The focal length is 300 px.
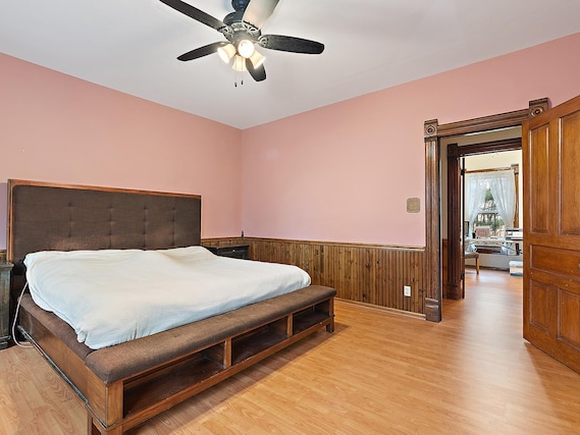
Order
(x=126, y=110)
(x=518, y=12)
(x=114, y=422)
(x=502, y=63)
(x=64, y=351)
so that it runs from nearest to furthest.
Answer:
1. (x=114, y=422)
2. (x=64, y=351)
3. (x=518, y=12)
4. (x=502, y=63)
5. (x=126, y=110)

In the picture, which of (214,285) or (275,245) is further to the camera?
(275,245)

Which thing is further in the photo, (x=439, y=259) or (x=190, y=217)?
(x=190, y=217)

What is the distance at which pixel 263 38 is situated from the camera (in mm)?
2272

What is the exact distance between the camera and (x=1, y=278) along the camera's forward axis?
2.70 metres

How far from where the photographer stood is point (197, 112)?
464 centimetres

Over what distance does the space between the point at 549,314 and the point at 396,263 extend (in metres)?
1.50

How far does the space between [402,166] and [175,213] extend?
310cm

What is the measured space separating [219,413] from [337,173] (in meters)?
3.25

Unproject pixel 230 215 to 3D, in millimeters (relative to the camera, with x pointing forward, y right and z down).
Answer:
(5302, -1037, -35)

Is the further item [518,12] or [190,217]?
[190,217]

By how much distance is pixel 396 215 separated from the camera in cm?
375

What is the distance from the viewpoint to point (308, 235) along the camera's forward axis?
183 inches

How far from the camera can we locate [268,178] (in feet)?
16.9

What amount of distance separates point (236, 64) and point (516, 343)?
3.65m

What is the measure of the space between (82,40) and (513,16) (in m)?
3.75

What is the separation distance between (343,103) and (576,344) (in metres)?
3.51

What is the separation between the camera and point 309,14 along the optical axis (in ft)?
8.03

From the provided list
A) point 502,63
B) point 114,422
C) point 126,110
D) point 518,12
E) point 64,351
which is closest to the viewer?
point 114,422

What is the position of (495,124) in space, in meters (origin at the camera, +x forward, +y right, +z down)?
(3.09, 2.10, -0.95)

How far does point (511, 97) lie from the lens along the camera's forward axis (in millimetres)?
3024

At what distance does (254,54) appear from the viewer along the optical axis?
2534mm

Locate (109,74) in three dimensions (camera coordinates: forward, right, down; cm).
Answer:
(343, -205, -162)
